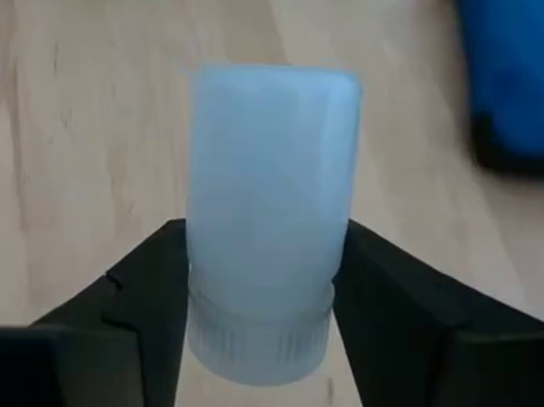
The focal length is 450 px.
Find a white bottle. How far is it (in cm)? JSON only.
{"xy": [276, 113], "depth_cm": 8.1}
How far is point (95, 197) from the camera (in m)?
0.250
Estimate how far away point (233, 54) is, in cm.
32.6
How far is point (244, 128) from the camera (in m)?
0.083
